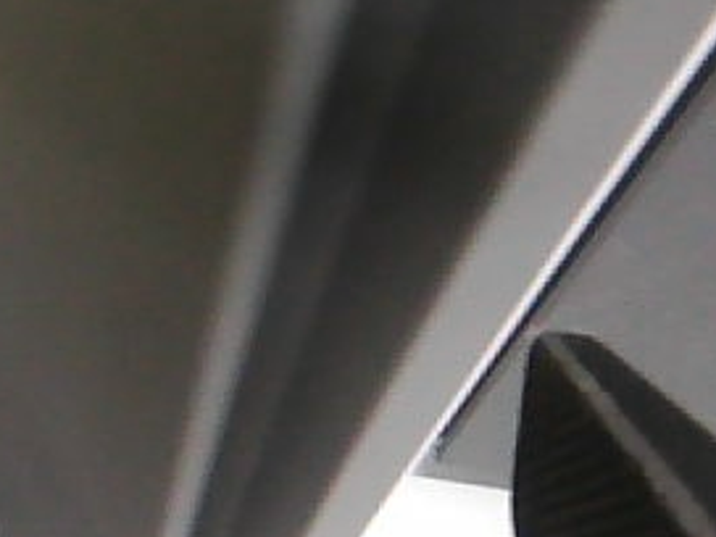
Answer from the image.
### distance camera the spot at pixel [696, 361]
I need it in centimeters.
Looks like 89.1 centimeters.

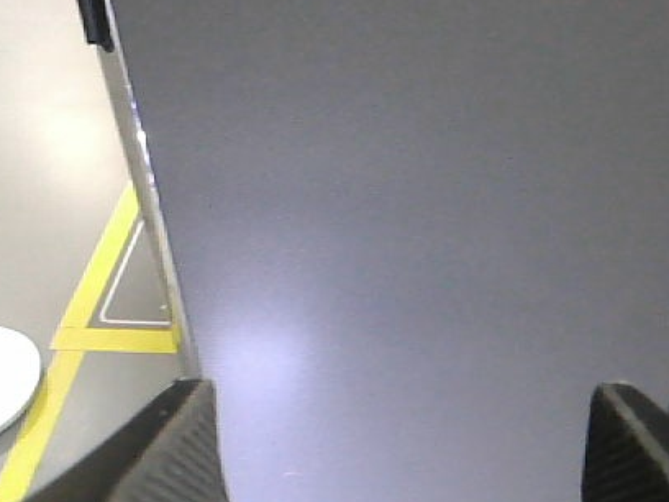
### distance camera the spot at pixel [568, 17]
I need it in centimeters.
Looks like 41.8 centimeters.

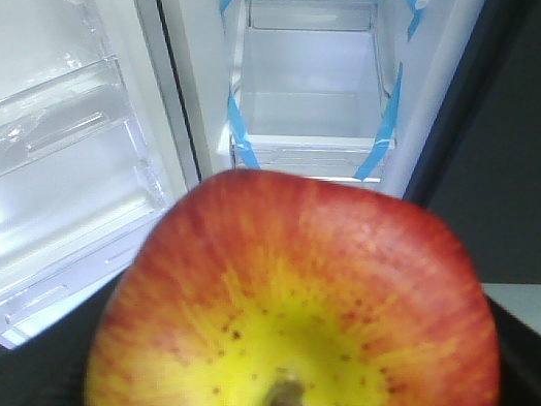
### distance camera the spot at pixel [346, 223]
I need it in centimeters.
Looks like 8.3 centimeters.

